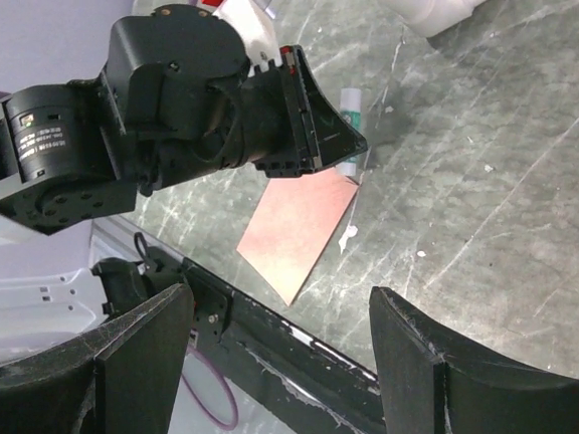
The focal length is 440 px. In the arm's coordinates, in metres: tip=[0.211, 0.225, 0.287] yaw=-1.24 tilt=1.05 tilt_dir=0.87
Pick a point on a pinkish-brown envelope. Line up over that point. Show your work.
Pinkish-brown envelope: pixel (304, 203)
Where the gripper would land: (515, 254)
Error right in the image ≈ -0.219 m
Error up in the image ≈ 0.048 m
Image right, in the arm's axes = (cos(yaw), sin(yaw)) = (cos(-1.24), sin(-1.24)) = (0.325, -0.946)
Image up, in the arm's axes = (-sin(yaw), cos(yaw)) = (0.946, 0.325)
Move = error right × image right + error up × image up = -0.219 × (0.325, -0.946) + 0.048 × (0.946, 0.325) = (-0.026, 0.223) m
Target = tip + move = (0.211, 0.225) + (-0.026, 0.223) = (0.185, 0.448) m
Distance to move = √((-0.026)² + 0.223²) = 0.225 m
Lined up to begin with (within 0.02 m)? 0.225 ≥ 0.02, so no
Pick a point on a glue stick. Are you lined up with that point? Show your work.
Glue stick: pixel (351, 94)
Where the gripper would land: (515, 254)
Error right in the image ≈ -0.148 m
Error up in the image ≈ 0.153 m
Image right, in the arm's axes = (cos(yaw), sin(yaw)) = (cos(-1.24), sin(-1.24)) = (0.325, -0.946)
Image up, in the arm's axes = (-sin(yaw), cos(yaw)) = (0.946, 0.325)
Move = error right × image right + error up × image up = -0.148 × (0.325, -0.946) + 0.153 × (0.946, 0.325) = (0.097, 0.190) m
Target = tip + move = (0.211, 0.225) + (0.097, 0.190) = (0.308, 0.415) m
Distance to move = √(0.097² + 0.190²) = 0.213 m
Lined up (within 0.02 m)? 0.213 ≥ 0.02, so no
